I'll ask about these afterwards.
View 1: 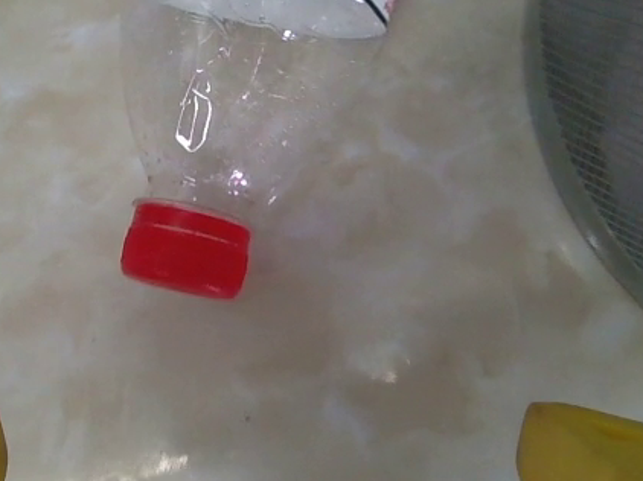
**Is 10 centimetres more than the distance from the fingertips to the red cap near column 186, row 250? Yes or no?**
Yes.

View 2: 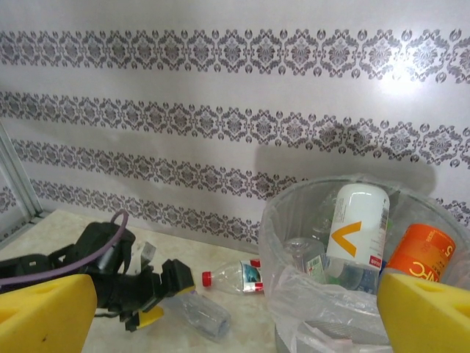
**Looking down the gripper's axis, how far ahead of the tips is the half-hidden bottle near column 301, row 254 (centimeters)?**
23.4

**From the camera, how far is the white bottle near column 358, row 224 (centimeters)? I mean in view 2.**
35.5

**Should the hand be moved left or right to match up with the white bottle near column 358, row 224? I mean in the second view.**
right

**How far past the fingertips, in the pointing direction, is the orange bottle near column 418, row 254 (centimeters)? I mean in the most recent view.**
20.9

